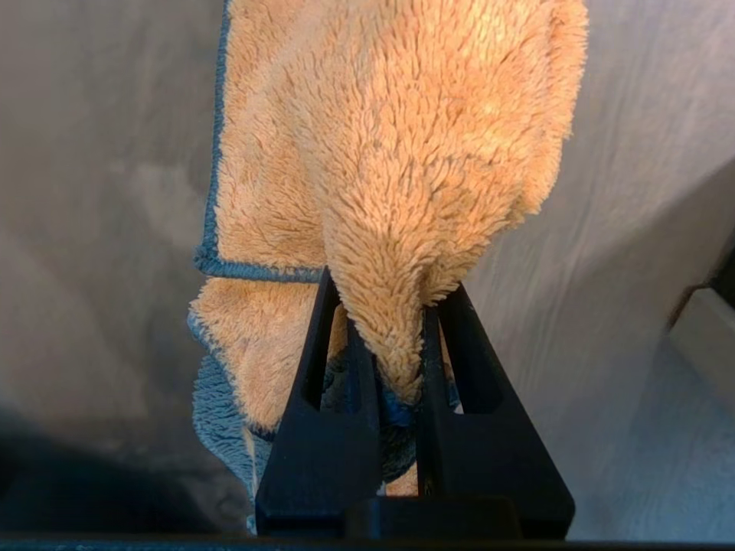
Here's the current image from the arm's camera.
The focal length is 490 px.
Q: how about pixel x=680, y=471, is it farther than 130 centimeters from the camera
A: No.
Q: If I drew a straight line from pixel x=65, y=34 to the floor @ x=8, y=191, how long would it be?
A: Somewhere around 11.7 centimeters.
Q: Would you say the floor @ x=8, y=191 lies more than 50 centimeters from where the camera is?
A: No.
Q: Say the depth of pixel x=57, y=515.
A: 41.5 centimeters, roughly.
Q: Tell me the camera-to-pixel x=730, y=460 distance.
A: Roughly 64.9 centimeters.
